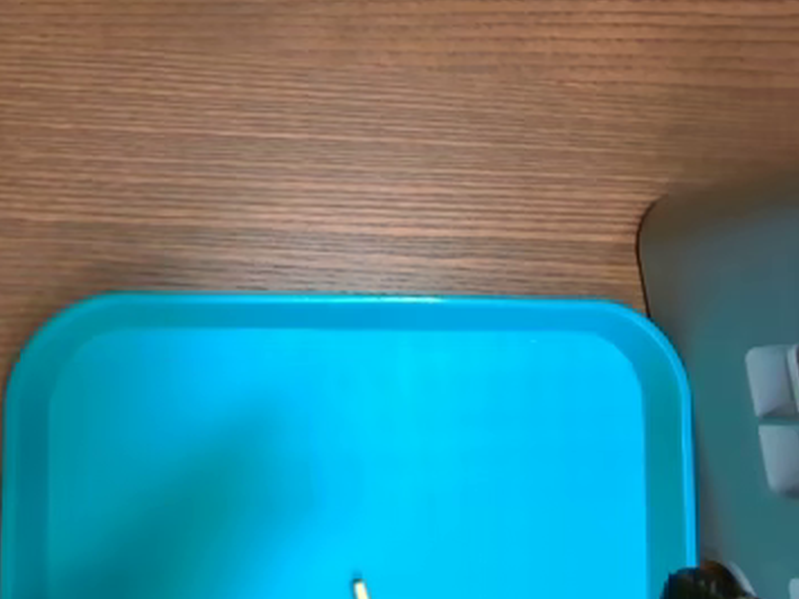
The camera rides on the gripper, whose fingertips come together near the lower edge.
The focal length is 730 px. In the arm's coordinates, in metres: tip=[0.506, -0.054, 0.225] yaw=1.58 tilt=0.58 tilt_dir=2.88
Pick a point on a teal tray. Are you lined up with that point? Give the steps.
Teal tray: pixel (271, 446)
Where the gripper would land: (215, 463)
Error right in the image ≈ 0.024 m
Error up in the image ≈ 0.007 m
Image right, in the arm's axes = (cos(yaw), sin(yaw)) = (cos(1.58), sin(1.58)) = (-0.009, 1.000)
Image up, in the arm's axes = (-sin(yaw), cos(yaw)) = (-1.000, -0.009)
Move = error right · image right + error up · image up = 0.024 · (-0.009, 1.000) + 0.007 · (-1.000, -0.009) = (-0.007, 0.024) m
Target = tip + move = (0.506, -0.054) + (-0.007, 0.024) = (0.499, -0.030) m
Distance to move = √((-0.007)² + 0.024²) = 0.025 m
Lined up (within 0.02 m)? 0.025 ≥ 0.02, so no
